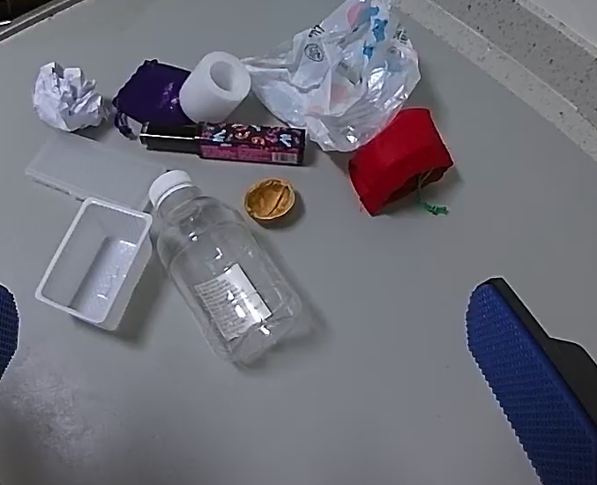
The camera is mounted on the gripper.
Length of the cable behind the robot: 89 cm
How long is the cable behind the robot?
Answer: 89 cm
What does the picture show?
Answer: A grey surface with a clear bottle, a plastic container, a crumpled ball, small pouches, a plastic bag and other small items, with blue gripper fingers at the edges.
I'd like the distance from the camera to the spot at pixel (301,328).
Answer: approximately 35 cm
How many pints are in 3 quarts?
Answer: 6 pints
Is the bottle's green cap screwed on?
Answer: It's on, but the cap is white.
From the camera's point of view, which is nearer: the spot at pixel (572,302) or the spot at pixel (397,452)?
Answer: the spot at pixel (397,452)
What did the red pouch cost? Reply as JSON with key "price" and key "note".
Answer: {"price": null, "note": "The photo can't show what it cost."}
Tell me the distance from the camera to the red pouch seen at (398,161).
Answer: approximately 36 cm
